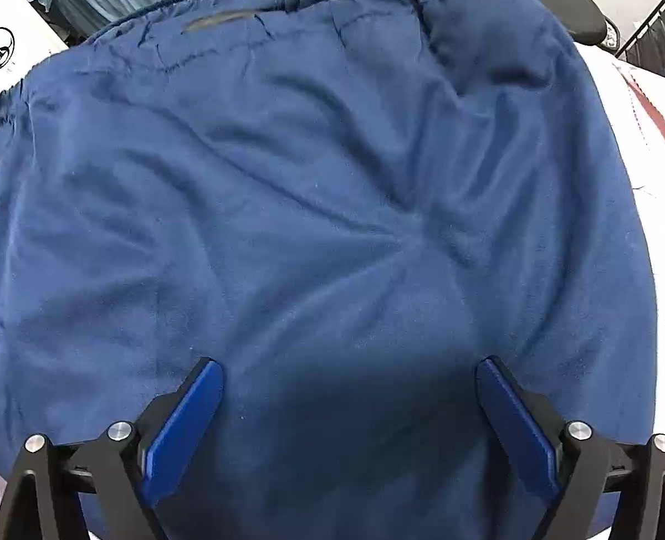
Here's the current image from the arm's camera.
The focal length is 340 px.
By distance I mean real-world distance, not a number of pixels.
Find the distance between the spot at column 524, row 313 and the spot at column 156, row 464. 12.1 cm.
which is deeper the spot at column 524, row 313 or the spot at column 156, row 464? The spot at column 524, row 313.
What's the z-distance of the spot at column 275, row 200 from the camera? 12.7 cm.
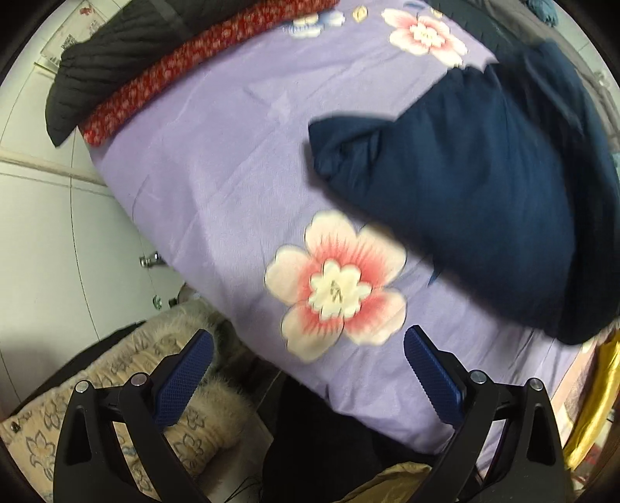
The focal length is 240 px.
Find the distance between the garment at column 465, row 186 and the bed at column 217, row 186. 27.0 cm.
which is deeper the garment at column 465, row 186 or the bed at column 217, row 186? The bed.
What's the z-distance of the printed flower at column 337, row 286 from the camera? 25.7 cm.
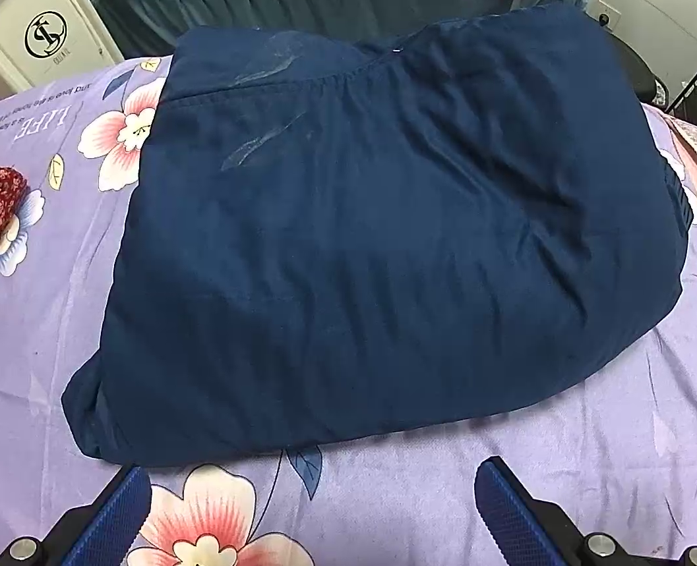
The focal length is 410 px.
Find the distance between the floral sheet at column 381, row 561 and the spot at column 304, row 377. 16.6 cm.
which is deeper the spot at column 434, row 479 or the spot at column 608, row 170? The spot at column 434, row 479.
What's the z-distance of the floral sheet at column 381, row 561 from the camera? 25.4 cm.
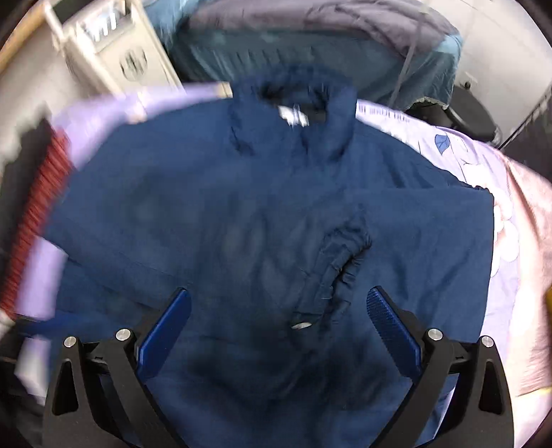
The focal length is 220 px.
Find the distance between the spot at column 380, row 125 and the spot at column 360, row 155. 8.3 cm.
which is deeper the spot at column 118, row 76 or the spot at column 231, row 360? The spot at column 118, row 76.
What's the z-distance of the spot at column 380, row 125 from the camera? 25.5 cm.
